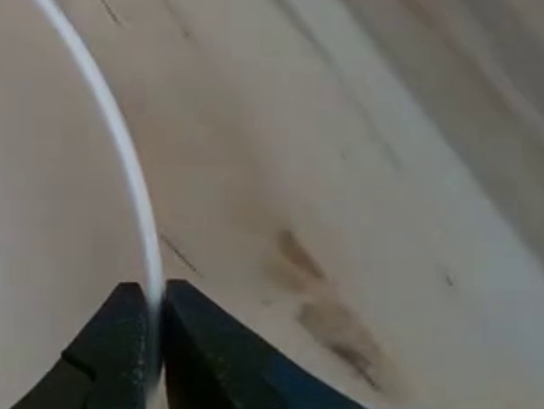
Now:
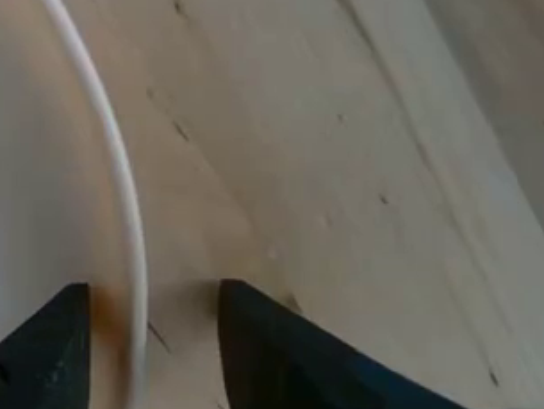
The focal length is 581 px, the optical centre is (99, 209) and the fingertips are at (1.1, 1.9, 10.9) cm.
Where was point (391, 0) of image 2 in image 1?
[328, 18]
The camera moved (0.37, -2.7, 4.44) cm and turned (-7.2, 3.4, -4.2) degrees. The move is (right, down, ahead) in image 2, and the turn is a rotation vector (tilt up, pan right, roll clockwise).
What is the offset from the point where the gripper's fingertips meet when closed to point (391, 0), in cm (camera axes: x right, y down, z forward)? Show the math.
Same point in image 1: (328, 18)
Lens distortion: small
With the camera's turn undone = (328, 18) rotated by (7.2, -3.4, 4.2) degrees = (315, -44)
Parallax in x = 315 - 391 = -76 px
Pixels from centre = 315 - 99 = 216 px
Depth = (focal length * move right - pixels from centre * move ahead) / parallax = (581 * 0.37 - 216 * 4.44) / (-76) = (214.97 - 959.04) / (-76) = -744.07 / (-76) = 9.8 cm
Right of the camera = (x - centre x) * depth / focal length = (391 - 99) * 9.8 / 581 = 4.9 cm
Down from the camera = (y - centre y) * depth / focal length = (0 - 209) * 9.8 / 581 = -3.5 cm
From the fingertips = (right, down, depth) - fingertips = (4.9, -3.5, 9.8) - (1.1, 1.9, 10.9) = (3.8, -5.4, -1.1) cm
Between the fingers? no
